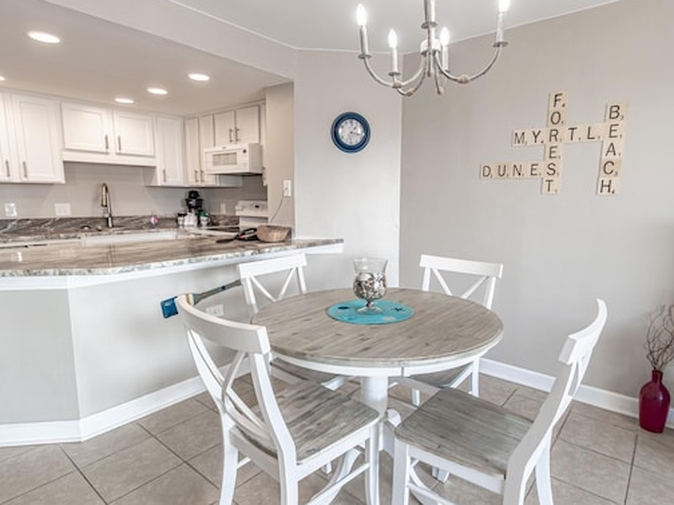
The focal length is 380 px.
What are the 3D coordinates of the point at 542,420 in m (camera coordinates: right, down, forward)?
(0.57, 0.46, 1.00)

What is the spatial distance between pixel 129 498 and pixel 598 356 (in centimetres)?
262

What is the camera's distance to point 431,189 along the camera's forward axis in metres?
2.89

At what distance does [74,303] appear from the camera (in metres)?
2.04

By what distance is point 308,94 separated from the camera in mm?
2988

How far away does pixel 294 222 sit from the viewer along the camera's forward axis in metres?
3.11

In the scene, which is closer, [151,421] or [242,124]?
[151,421]

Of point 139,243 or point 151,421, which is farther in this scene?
point 139,243

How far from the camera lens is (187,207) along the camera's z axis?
5116 millimetres

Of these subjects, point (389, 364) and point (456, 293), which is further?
point (456, 293)

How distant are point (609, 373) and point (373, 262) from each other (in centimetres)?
177

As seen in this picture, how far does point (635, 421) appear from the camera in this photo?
2107 millimetres

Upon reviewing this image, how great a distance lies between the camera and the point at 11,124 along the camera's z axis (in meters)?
3.63

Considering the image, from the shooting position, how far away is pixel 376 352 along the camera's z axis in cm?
128

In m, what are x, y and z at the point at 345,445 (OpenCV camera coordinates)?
(0.04, 0.67, 1.32)

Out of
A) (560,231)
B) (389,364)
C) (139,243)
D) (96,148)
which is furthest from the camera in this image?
(96,148)

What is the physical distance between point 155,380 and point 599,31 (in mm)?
3350

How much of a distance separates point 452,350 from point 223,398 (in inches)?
31.4

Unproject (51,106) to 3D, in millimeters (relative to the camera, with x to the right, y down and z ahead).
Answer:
(-2714, -1407, 3814)

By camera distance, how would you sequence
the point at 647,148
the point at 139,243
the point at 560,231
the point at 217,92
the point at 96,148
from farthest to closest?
the point at 96,148 > the point at 217,92 > the point at 139,243 > the point at 560,231 > the point at 647,148

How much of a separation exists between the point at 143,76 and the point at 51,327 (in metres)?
2.04

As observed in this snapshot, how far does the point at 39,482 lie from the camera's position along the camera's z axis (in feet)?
5.92

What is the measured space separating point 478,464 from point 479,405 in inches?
12.6
